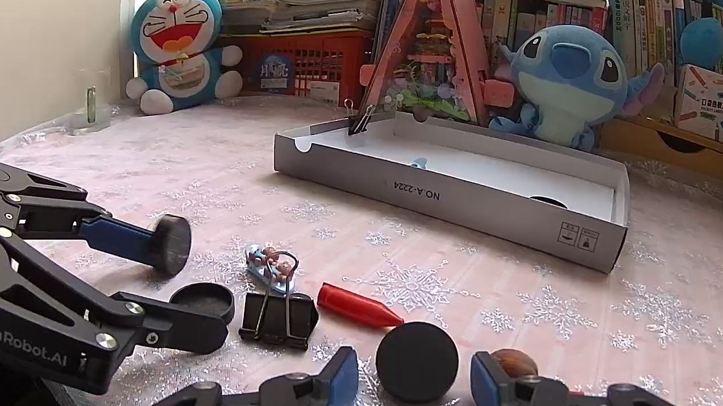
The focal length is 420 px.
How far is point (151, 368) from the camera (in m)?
0.151
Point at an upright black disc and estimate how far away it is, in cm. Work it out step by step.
Location: (416, 369)
Edges: (375, 363), (458, 363)
Span in the image = 458 − 375 = 83 px
True span ≈ 3.0 cm
Depth = focal length × true span / span in the image = 420 × 3.0 / 83 = 15.2 cm
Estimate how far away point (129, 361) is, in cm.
15.0
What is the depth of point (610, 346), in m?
0.203
